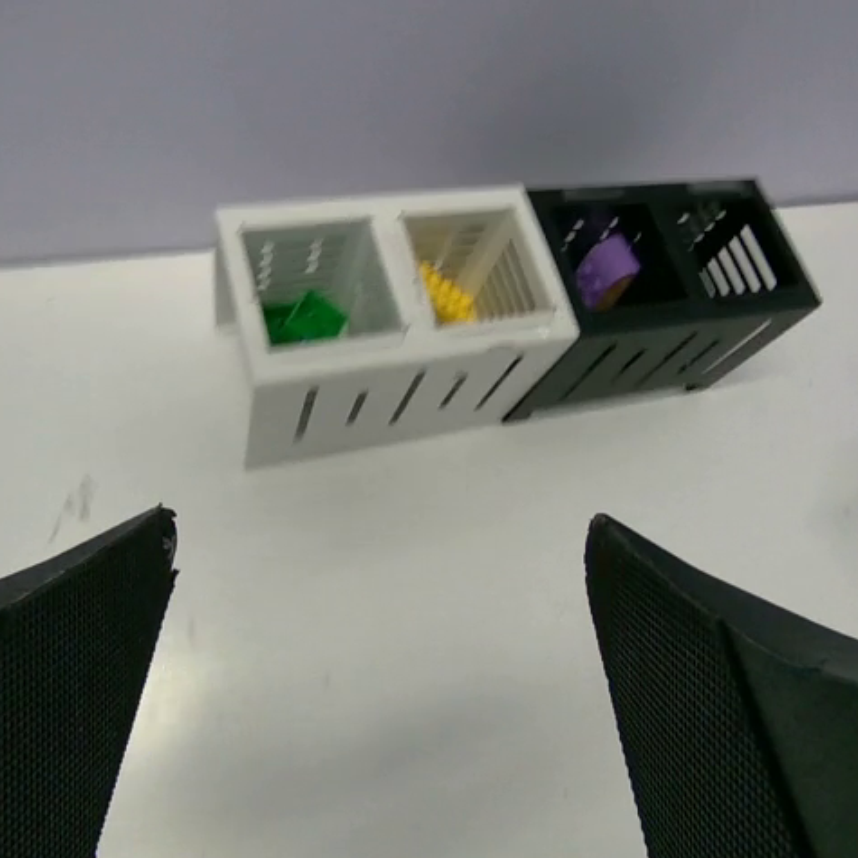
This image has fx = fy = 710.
Operator: how far is the yellow lego at (448,293) off the gripper centerline, left or right? (Unit: cm)
Robot: right: 3.1 centimeters
Operator: to reach the purple lego at (607,268) do the jaws go right? True or false?
Robot: true
Operator: left or right of the jaws: the containers at (373,389)
Robot: left
Operator: What's the approach distance from the fingertips to the purple lego at (607,268)? (Unit: cm)
Robot: 32.0 centimeters
Operator: My fingers vs the green lego at (304,318): how far apart, left to right? (Unit: cm)
Robot: left: 6.2 centimeters
Operator: what's the forward distance to the yellow lego at (448,293) from the fingertips along the tool axis
(Unit: cm)
Robot: 29.9 centimeters
